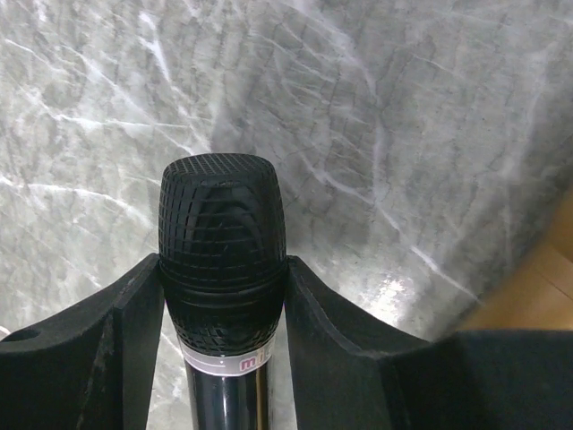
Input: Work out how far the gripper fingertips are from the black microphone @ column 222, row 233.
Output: 3.9 centimeters.
